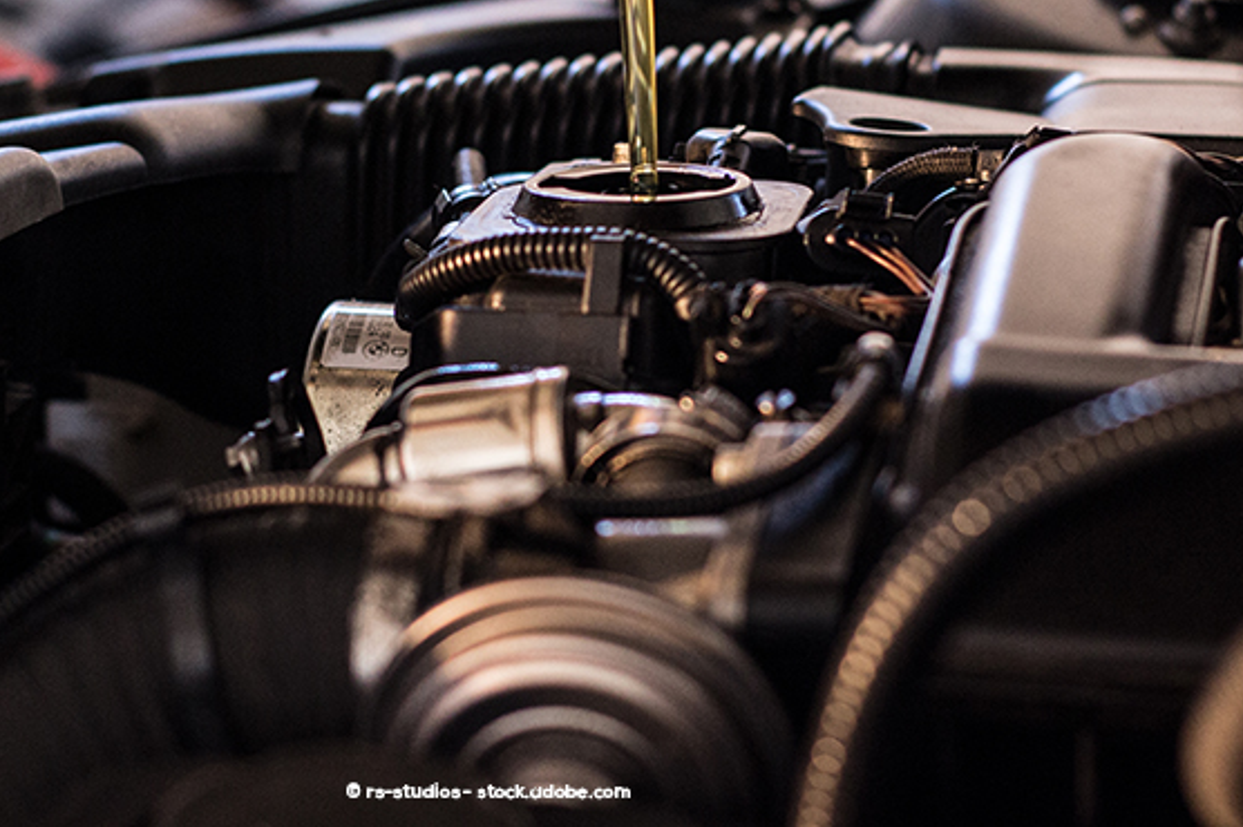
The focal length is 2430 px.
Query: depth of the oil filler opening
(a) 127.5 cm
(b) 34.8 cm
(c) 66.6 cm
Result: (c)
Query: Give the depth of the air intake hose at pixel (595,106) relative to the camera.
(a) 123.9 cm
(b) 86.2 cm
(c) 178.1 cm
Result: (b)
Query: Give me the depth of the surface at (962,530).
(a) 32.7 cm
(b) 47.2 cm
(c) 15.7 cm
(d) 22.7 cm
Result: (b)
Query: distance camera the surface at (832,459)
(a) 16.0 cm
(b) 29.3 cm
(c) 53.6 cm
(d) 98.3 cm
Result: (c)
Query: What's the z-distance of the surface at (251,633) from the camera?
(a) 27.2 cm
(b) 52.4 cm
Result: (b)
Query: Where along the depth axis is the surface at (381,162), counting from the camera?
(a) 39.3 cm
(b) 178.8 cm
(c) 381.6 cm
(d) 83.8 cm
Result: (d)
